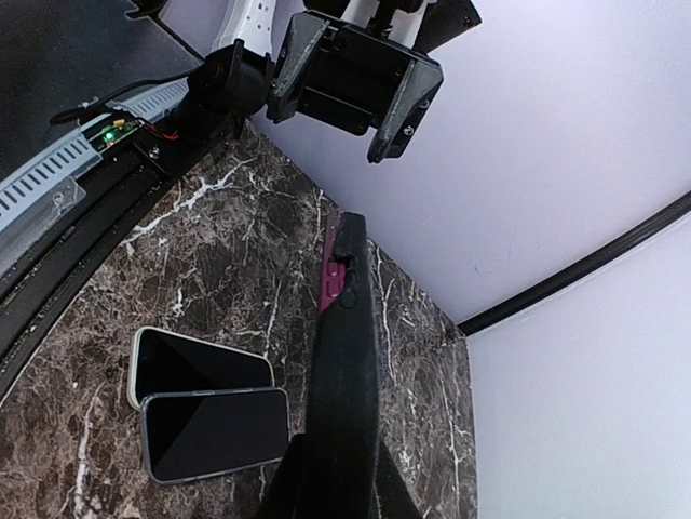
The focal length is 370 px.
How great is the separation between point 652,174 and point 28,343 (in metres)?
1.021

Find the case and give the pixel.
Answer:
(332, 283)

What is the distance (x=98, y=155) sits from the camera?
33.5cm

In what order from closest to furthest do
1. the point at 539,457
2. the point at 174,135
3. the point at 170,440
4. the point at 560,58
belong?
the point at 170,440
the point at 174,135
the point at 560,58
the point at 539,457

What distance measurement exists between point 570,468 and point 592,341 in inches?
10.57

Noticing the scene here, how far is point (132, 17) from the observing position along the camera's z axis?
1.568ft

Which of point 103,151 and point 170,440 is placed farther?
point 103,151

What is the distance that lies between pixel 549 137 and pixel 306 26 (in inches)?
23.51

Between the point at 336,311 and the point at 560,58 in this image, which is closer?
the point at 336,311

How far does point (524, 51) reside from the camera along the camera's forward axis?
1.654ft

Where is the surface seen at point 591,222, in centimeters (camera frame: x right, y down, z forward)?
(56.6, -8.5, 68.2)

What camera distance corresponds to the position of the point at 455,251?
0.785 m

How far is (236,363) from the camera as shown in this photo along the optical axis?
34.4cm

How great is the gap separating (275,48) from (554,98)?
1.667 feet

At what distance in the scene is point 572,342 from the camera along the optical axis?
66.7cm

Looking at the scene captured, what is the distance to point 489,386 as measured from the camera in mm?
757

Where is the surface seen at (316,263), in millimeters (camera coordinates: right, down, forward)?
(-27, 4, 551)

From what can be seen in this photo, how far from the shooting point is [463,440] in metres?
0.619
